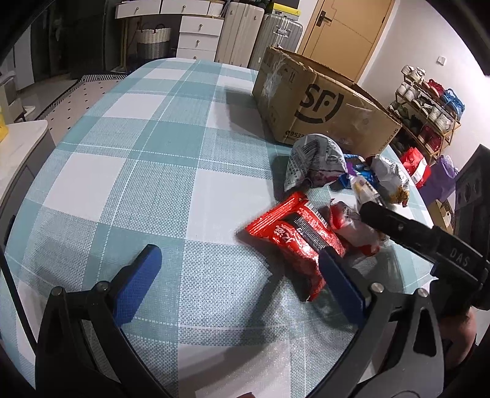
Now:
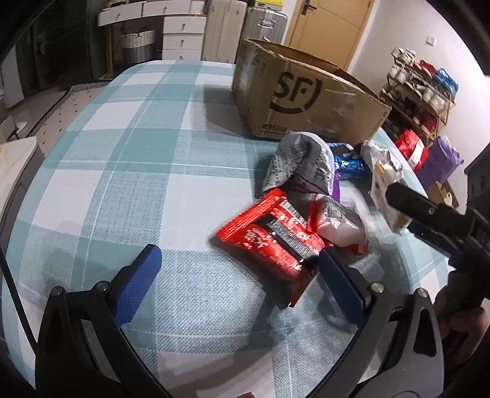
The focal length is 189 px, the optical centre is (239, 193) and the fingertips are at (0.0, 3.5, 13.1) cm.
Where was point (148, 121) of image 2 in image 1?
[172, 115]
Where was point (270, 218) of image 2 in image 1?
[297, 216]
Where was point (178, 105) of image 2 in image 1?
[201, 103]
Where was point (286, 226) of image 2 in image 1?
[310, 224]
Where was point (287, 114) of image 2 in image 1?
[309, 123]
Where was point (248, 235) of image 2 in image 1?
[277, 230]
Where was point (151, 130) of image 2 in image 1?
[175, 124]
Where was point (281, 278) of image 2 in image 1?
[304, 273]
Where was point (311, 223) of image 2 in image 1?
[333, 222]
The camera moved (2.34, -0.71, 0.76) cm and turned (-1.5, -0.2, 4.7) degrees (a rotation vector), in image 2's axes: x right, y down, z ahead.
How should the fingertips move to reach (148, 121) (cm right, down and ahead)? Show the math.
Match in image 1: (172, 115)
Lens distortion: too large to triangulate
Depth by eye ≈ 21.5 cm
Right of the camera ≈ -11.9 cm
Down from the camera ≈ -9.4 cm
Offset = (right, down, depth) - fingertips = (-11.9, -9.4, 21.5) - (0.0, 3.5, 13.1) = (-11.9, -12.9, 8.4) cm
If I closed now, would that point be between the fingertips? no
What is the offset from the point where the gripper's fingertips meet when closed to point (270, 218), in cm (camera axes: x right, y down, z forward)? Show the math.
Match in image 1: (297, 216)
Lens distortion: small
Corrected for the turn = (297, 216) rotated by (1.5, 0.2, -4.7) degrees = (299, 206)
Shift in x = 299 - 270 = 29 px
Pixels from centre = 299 - 239 = 60 px
Depth = (focal length × move right - pixels from centre × move ahead) / shift = (189 × 2.34 - 60 × 0.76) / 29 = (442.26 - 45.6) / 29 = 396.66 / 29 = 13.7 cm
Right of the camera = (x - centre x) × depth / focal length = (270 - 239) × 13.7 / 189 = 2.2 cm
Down from the camera = (y - centre y) × depth / focal length = (218 - 193) × 13.7 / 189 = 1.8 cm
Offset = (right, down, depth) - fingertips = (2.2, 1.8, 13.7) - (0.0, 3.5, 13.1) = (2.2, -1.7, 0.6) cm
If I closed now, would that point be between the fingertips? maybe
